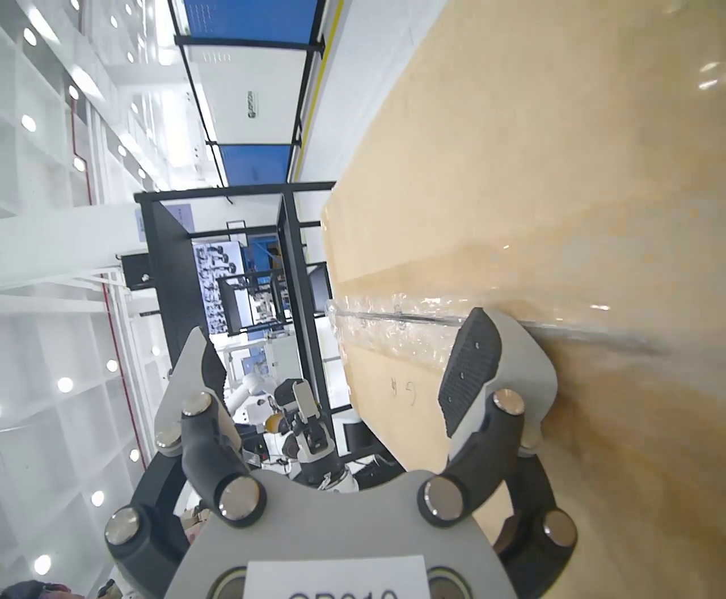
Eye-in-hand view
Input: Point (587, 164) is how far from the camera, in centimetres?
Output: 6.6 cm
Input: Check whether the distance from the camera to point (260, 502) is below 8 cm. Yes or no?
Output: yes
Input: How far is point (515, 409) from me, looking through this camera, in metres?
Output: 0.071 m
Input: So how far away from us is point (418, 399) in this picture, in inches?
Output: 6.8 in
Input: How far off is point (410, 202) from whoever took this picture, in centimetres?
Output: 14.2 cm
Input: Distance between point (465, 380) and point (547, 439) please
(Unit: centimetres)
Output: 3.4 cm
